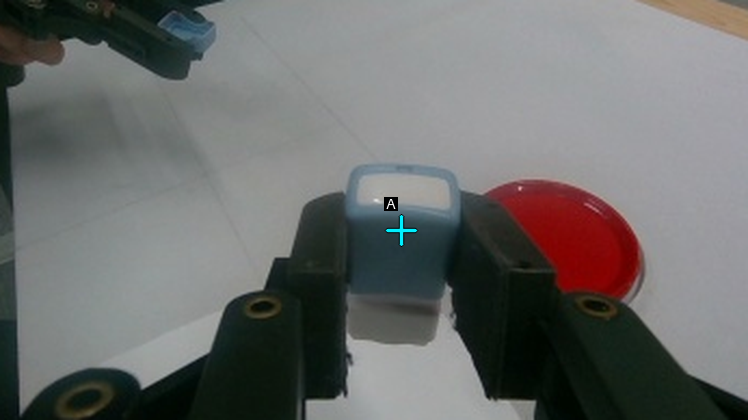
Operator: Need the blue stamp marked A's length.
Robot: 2.9 cm.
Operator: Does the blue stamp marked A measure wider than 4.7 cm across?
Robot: No.
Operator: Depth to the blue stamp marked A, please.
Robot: 9.1 cm.
